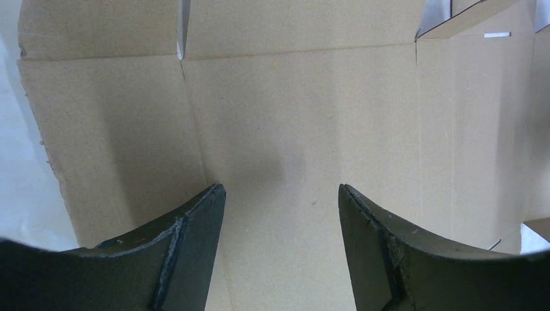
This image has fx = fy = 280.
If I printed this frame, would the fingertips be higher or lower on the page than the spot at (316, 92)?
lower
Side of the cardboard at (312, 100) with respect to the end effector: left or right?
right
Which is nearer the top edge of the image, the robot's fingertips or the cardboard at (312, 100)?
the cardboard at (312, 100)
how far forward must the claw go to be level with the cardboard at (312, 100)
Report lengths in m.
0.060 m
